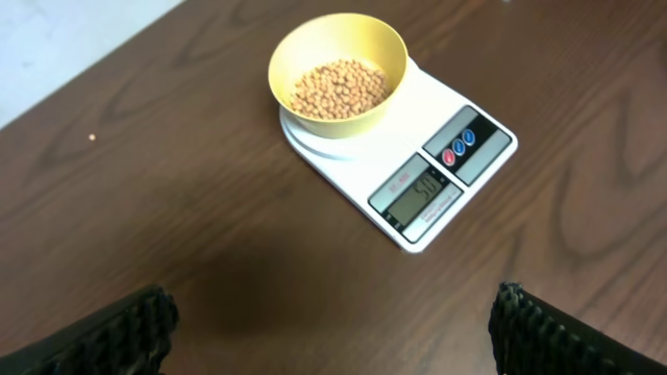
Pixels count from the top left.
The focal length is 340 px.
- To center the gripper on the white scale at (411, 170), go left or right?
- Right.
- Is the gripper going to be short of the display at (424, 189) even after moving 10 cm in the direction it points?
- Yep.
- Which way, and how far, should the hand shift sideways to be centered on the display at (424, 189)?
- 7.8 cm to the right.
- How far should I advance the hand so its fingertips are level with the pale yellow bowl at (344, 35)?
- 28.1 cm.
- What is the lateral distance, with direction, from the gripper tips to the pale yellow bowl at (344, 35)?
- 0.8 cm to the right.
